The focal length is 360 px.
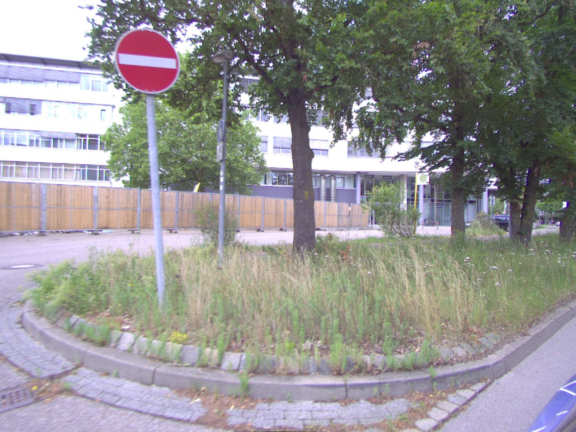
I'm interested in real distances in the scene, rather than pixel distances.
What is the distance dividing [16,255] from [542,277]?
480 inches

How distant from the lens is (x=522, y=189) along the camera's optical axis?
37.8 feet

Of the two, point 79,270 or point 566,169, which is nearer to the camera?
point 79,270

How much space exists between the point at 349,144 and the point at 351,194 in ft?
103

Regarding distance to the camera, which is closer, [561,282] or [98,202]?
[561,282]

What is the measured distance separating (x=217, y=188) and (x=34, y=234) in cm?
1480

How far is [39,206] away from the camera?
49.3 feet

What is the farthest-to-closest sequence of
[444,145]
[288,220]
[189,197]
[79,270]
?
1. [288,220]
2. [189,197]
3. [444,145]
4. [79,270]

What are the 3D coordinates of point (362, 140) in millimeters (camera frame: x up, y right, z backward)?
(2925, 3018, -14421)

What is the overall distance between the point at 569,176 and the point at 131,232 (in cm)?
1820

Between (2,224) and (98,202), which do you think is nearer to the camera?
(2,224)

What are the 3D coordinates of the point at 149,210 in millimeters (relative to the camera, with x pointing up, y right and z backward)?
(256, -7089, -18245)

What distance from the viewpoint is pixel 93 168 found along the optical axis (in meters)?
41.9

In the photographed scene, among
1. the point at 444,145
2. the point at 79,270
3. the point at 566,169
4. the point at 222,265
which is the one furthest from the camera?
the point at 444,145

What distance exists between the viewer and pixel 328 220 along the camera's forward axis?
27.6 m

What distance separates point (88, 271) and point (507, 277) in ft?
22.5

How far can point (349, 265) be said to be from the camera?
6.66m

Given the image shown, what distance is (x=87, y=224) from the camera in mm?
16266

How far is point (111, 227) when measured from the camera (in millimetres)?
17018

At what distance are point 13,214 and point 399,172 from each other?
40.5 m

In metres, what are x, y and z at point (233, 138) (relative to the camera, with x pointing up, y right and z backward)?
(6.37, -4.64, -30.23)

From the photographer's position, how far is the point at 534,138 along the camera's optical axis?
31.3 feet

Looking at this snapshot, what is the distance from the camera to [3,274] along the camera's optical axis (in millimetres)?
6918
